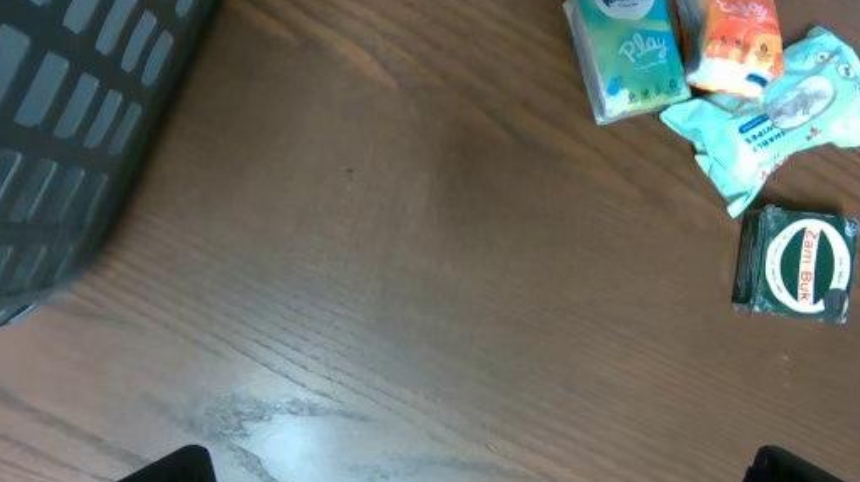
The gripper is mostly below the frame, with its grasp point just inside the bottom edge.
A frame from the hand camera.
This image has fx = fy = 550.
the dark green packet at (796, 250) side-to-side offset from the gripper axis:
right 19.0 centimeters
pre-approach gripper alignment for the snack bag at (729, 16):
right 13.4 centimeters and up 7.4 centimeters
fingertip plane to the snack bag at (729, 16):
25.2 centimeters
end effector approach distance the dark green packet at (796, 250):
22.8 centimeters
